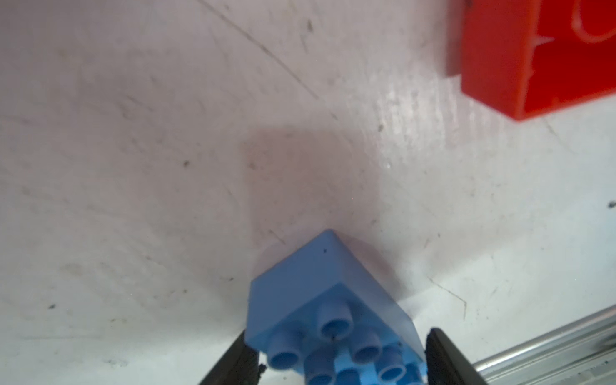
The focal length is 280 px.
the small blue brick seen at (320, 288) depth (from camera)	72 millimetres.
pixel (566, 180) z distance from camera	83 millimetres.
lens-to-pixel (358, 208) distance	82 millimetres.
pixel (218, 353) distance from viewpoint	111 millimetres.
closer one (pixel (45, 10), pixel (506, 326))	Pixel (45, 10).
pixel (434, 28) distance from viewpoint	59 millimetres.
